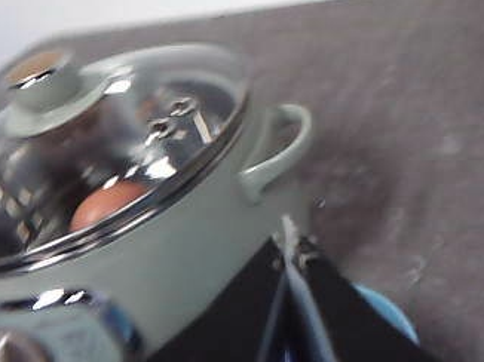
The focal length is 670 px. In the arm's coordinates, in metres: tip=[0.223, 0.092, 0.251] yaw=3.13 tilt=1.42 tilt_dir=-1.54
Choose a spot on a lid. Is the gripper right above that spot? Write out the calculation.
Lid: pixel (94, 146)
Where the gripper would land: below the picture
Error right in the picture ≈ -0.194 m
Error up in the picture ≈ 0.341 m
Picture right, in the arm's axes = (cos(yaw), sin(yaw)) = (cos(3.13), sin(3.13)) = (-1.000, 0.012)
Picture up, in the arm's axes = (-sin(yaw), cos(yaw)) = (-0.012, -1.000)
Move = error right * picture right + error up * picture up = -0.194 * (-1.000, 0.012) + 0.341 * (-0.012, -1.000) = (0.190, -0.343) m
Target = tip + move = (0.223, 0.092) + (0.190, -0.343) = (0.413, -0.251) m
Distance to move = sqrt(0.190^2 + (-0.343)^2) = 0.392 m
Lined up (within 0.02 m)? 0.392 >= 0.02, so no
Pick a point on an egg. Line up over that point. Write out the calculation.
Egg: pixel (104, 198)
Where the gripper would land: below the picture
Error right in the picture ≈ -0.171 m
Error up in the picture ≈ 0.275 m
Picture right, in the arm's axes = (cos(yaw), sin(yaw)) = (cos(3.13), sin(3.13)) = (-1.000, 0.012)
Picture up, in the arm's axes = (-sin(yaw), cos(yaw)) = (-0.012, -1.000)
Move = error right * picture right + error up * picture up = -0.171 * (-1.000, 0.012) + 0.275 * (-0.012, -1.000) = (0.168, -0.277) m
Target = tip + move = (0.223, 0.092) + (0.168, -0.277) = (0.391, -0.185) m
Distance to move = sqrt(0.168^2 + (-0.277)^2) = 0.324 m
Lined up already (within 0.02 m)? 0.324 >= 0.02, so no
